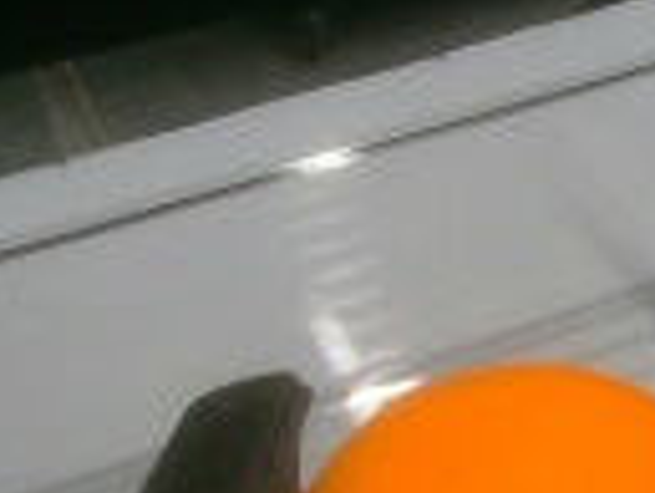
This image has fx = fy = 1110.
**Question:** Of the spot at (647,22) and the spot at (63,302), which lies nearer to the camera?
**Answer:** Pretty sure it's the spot at (63,302).

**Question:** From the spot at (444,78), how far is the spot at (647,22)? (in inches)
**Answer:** About 3.0 inches.

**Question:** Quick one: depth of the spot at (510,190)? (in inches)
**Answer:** 9.8 inches or so.

